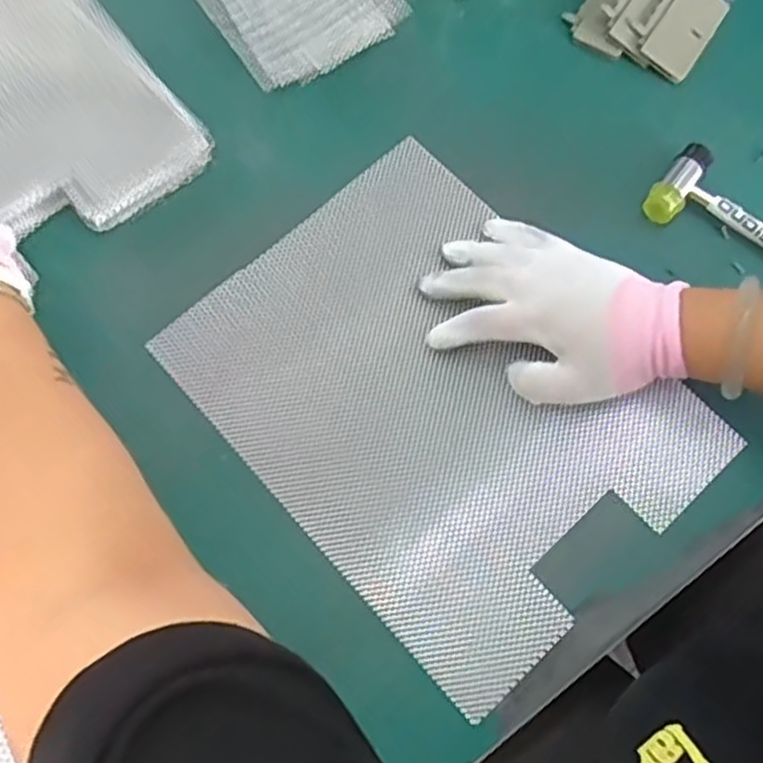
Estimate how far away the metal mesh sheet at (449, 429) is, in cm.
50.4
